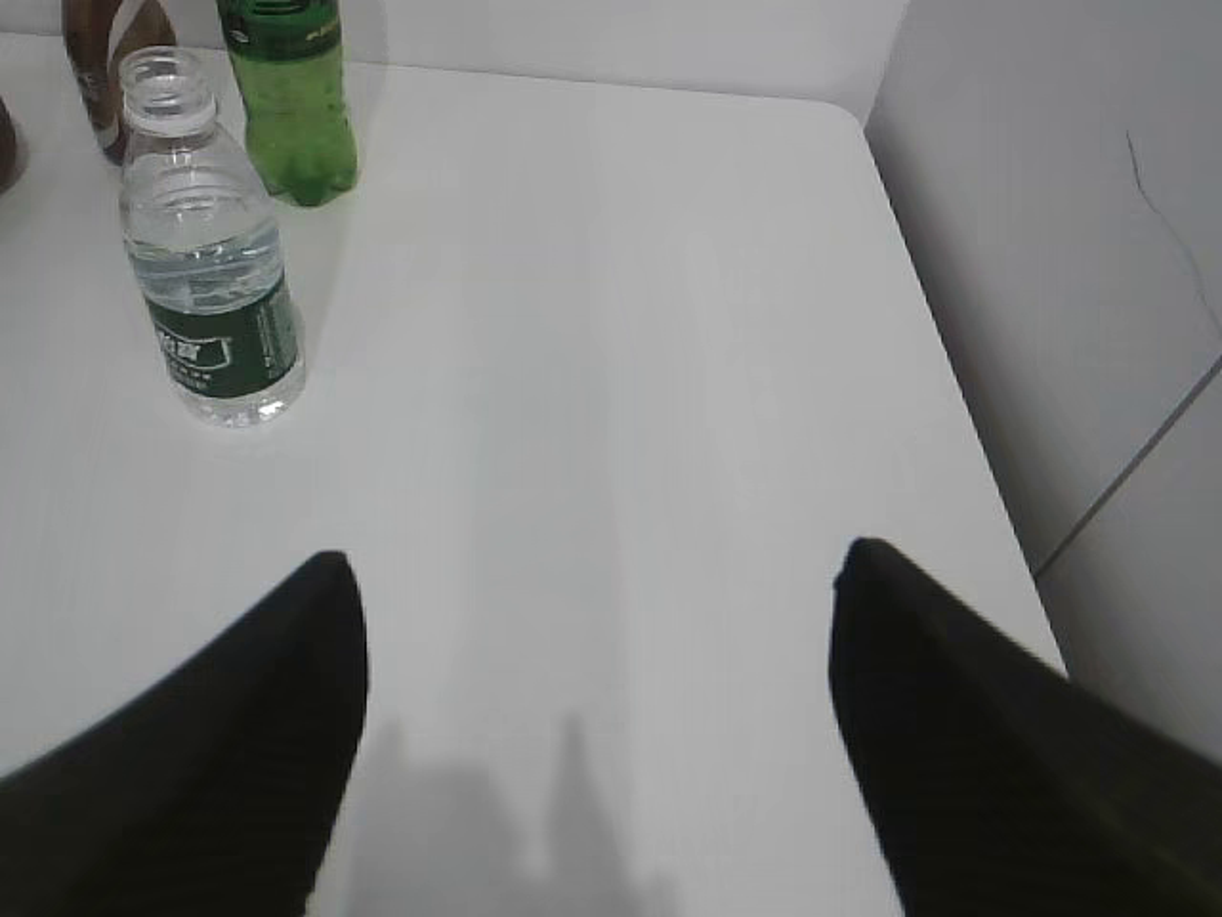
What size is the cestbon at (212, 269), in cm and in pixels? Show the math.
Real size ≈ 16.0 cm
Edges: (141, 53), (263, 420)
Apparent size = √((263 - 141)² + (420 - 53)²) = 387 px
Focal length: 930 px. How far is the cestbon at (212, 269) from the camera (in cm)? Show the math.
Depth = focal length · real size / apparent size = 930 · 16.0 / 387 = 38.4 cm
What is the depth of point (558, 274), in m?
0.519
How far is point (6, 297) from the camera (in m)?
0.469
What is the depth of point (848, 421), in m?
0.473
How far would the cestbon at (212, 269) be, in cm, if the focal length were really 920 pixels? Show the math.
Depth = focal length · real size / apparent size = 920 · 16.0 / 387 = 38.0 cm
